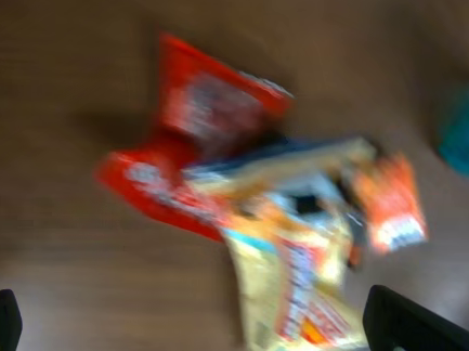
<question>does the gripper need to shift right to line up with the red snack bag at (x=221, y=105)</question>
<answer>Yes</answer>
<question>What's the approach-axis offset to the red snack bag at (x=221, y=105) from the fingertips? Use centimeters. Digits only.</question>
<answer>22.5</answer>
